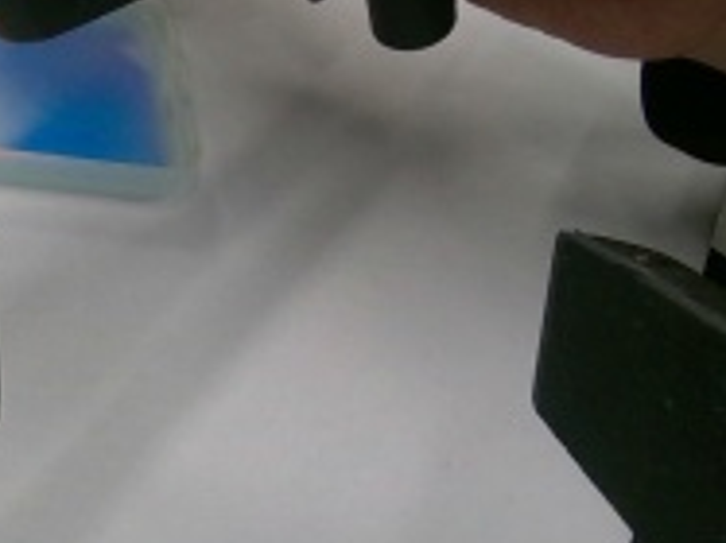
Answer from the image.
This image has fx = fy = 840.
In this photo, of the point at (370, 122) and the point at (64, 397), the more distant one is the point at (370, 122).
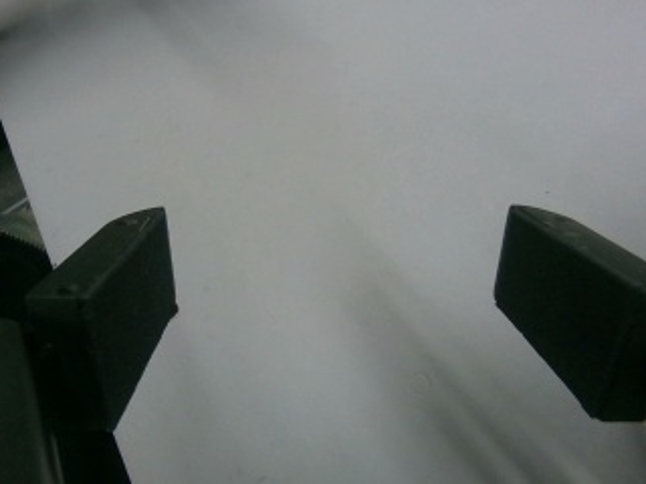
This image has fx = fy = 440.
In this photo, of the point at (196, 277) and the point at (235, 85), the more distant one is the point at (235, 85).
